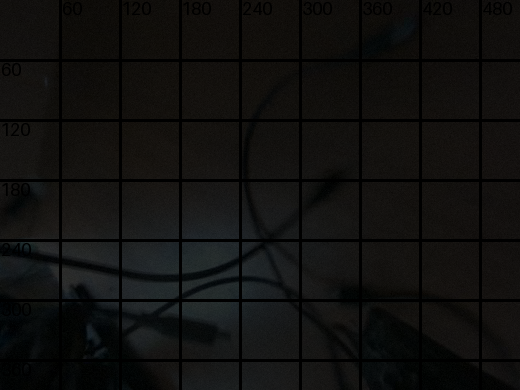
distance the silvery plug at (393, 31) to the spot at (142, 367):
49.3 cm.
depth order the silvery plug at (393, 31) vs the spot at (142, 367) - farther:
The spot at (142, 367).
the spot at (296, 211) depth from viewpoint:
32.0 cm.
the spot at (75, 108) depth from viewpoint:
67.8 cm.
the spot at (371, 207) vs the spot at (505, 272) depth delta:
5.5 cm.
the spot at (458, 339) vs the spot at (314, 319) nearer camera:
The spot at (458, 339).
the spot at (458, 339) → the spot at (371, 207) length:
10.2 cm.
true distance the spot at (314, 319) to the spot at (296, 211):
9.4 cm.
